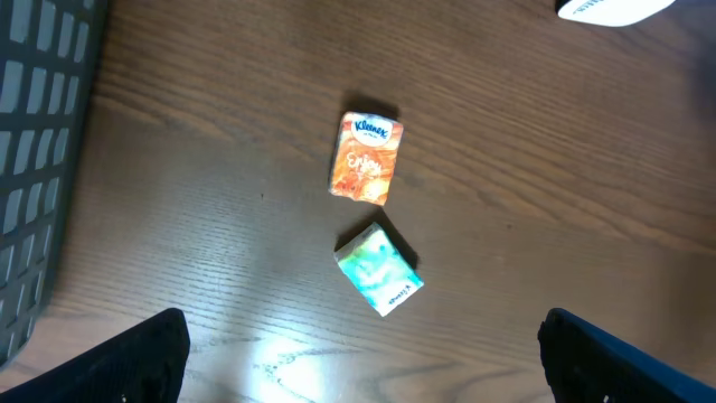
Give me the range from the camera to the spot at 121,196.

Around 310 mm

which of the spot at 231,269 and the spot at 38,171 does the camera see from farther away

The spot at 231,269

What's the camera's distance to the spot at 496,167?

Around 373 mm

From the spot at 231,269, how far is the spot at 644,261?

Around 472 mm

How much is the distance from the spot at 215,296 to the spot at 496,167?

Around 304 mm

